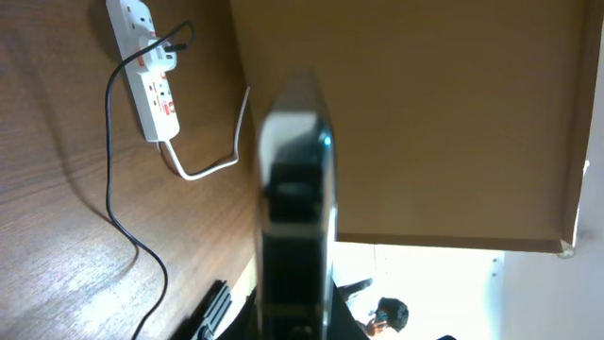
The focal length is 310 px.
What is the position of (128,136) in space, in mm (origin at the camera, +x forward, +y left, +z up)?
(448, 255, 50)

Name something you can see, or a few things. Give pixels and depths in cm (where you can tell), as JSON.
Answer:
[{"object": "phone", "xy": [296, 179]}, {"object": "strip", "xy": [148, 87], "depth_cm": 45.6}, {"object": "black cable", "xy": [109, 189]}]

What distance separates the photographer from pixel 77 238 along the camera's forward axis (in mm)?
363

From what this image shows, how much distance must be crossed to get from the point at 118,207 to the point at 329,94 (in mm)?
559

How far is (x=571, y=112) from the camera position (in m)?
0.677

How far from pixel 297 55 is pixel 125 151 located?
510mm

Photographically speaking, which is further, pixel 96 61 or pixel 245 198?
pixel 245 198

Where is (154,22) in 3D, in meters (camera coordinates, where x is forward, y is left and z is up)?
(0.516, 0.252, 0.252)

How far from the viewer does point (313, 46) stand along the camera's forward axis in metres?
0.776

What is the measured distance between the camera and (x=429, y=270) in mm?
2601

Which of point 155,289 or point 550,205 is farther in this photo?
point 550,205

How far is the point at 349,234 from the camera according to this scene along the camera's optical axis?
0.915 meters

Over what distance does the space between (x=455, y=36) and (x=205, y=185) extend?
641 mm

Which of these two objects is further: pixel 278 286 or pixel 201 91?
pixel 201 91

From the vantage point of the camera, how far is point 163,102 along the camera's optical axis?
1.595 feet

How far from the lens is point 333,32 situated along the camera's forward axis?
2.470 ft

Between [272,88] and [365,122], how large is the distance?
0.886 ft

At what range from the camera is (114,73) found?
0.411 m
